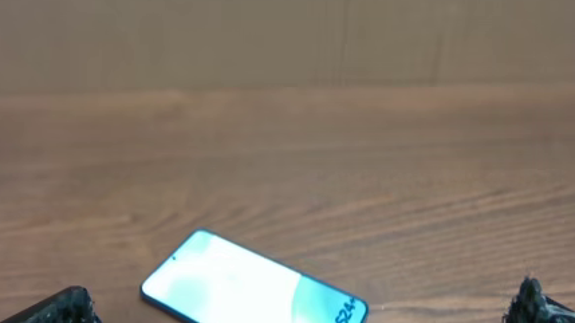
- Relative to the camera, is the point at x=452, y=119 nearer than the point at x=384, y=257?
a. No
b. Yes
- a
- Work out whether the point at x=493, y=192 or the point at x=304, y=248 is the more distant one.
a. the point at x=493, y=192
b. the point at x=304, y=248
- a
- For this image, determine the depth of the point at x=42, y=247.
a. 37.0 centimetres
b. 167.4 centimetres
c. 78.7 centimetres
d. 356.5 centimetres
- a
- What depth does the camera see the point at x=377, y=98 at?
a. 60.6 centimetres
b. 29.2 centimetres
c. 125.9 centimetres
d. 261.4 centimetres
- a
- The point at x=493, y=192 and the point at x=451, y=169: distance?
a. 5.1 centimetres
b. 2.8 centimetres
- a
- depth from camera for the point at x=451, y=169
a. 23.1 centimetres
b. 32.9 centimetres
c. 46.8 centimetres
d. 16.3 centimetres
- c
